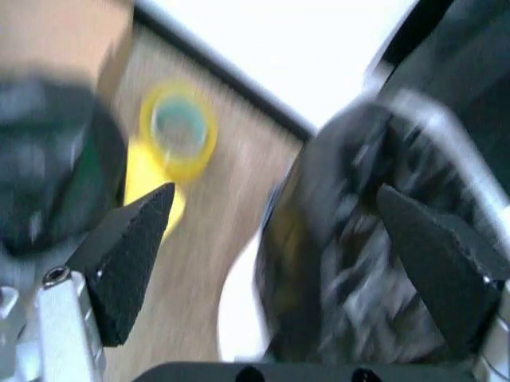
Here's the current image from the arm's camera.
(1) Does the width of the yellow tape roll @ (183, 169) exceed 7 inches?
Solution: No
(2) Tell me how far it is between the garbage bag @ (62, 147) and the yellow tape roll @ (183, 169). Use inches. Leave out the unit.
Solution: 6.8
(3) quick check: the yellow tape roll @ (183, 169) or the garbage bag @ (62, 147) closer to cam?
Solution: garbage bag
